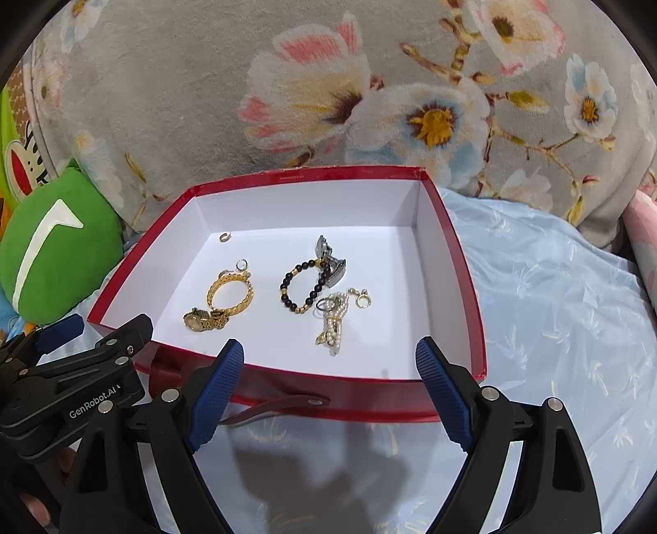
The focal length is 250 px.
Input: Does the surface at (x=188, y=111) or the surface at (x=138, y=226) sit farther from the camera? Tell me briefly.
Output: The surface at (x=138, y=226).
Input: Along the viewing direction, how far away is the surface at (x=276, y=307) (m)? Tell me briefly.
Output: Maybe 0.264 m.
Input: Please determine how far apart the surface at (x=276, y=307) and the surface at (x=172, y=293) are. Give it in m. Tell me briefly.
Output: ~0.156 m
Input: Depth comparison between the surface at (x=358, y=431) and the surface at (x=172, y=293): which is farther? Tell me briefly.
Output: The farther one is the surface at (x=172, y=293).
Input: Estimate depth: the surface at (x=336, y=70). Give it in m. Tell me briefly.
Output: Maybe 0.232 m.
